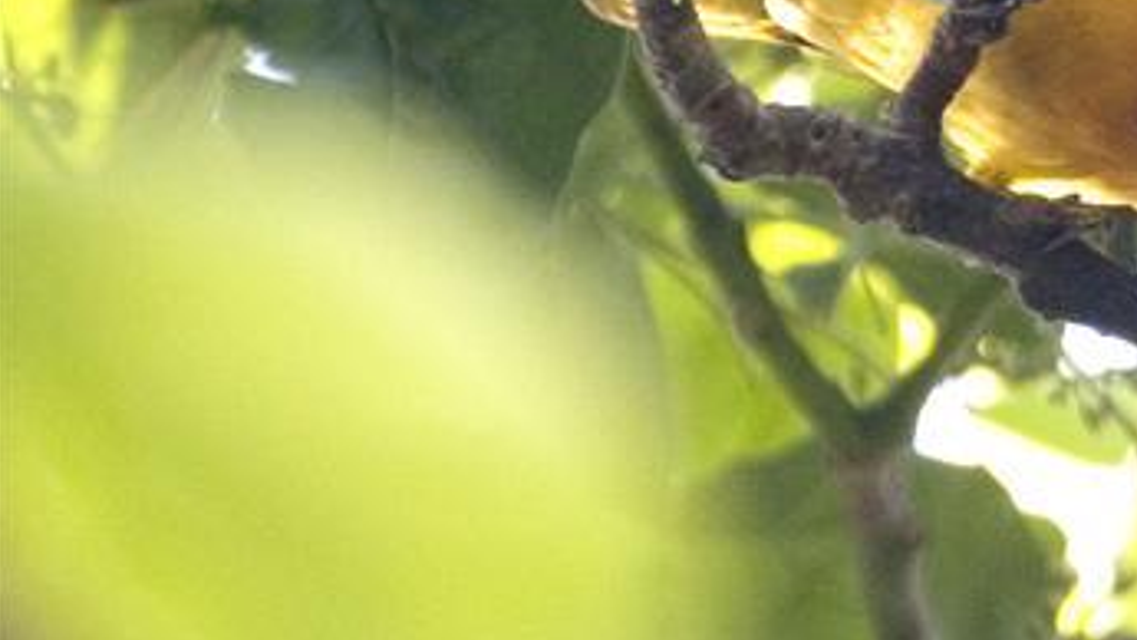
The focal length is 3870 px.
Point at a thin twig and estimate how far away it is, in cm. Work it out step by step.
Position in the image: (739, 272)
Endpoints: (624, 70), (845, 450)
Apparent span = √((845 − 624)² + (450 − 70)²) = 440 px
Real span ≈ 8.9 cm
Distance from the camera = focal length × real span / apparent span = 3870 × 8.9 / 440 = 78.3 cm
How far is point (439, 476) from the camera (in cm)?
33.4
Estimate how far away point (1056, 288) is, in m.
0.719
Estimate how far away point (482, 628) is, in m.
0.334
